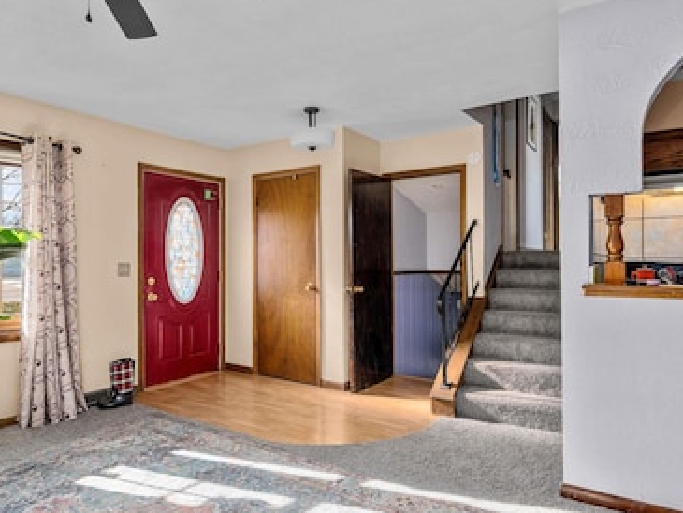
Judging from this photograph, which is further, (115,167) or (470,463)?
(115,167)

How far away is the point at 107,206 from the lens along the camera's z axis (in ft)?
14.6

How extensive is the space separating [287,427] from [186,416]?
868 millimetres

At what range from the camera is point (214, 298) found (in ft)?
18.2

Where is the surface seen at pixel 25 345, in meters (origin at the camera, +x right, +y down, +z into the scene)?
(-2.40, 0.67, 3.73)

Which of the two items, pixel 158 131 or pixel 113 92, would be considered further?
pixel 158 131

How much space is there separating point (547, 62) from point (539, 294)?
216 centimetres

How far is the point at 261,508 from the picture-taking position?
2.46m

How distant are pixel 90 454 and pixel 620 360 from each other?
3119 millimetres

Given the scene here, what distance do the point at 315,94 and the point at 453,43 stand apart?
1253 mm

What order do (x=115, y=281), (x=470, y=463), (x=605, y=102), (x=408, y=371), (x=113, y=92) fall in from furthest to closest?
1. (x=408, y=371)
2. (x=115, y=281)
3. (x=113, y=92)
4. (x=470, y=463)
5. (x=605, y=102)

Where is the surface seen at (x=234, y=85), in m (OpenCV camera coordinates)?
(-0.79, -1.26, 3.63)

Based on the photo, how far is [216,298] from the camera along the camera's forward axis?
18.3 ft

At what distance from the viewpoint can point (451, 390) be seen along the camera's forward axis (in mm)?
4007

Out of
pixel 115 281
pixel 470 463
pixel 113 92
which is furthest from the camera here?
pixel 115 281

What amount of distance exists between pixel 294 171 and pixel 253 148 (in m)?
0.69

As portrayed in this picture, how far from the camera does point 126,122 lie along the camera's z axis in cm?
457

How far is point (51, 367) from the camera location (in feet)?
12.4

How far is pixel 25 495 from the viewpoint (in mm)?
2579

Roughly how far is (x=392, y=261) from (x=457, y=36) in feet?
9.74

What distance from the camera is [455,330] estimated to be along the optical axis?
4888 mm

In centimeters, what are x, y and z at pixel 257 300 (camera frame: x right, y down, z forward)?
(-93, 48, 544)

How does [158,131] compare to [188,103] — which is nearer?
[188,103]
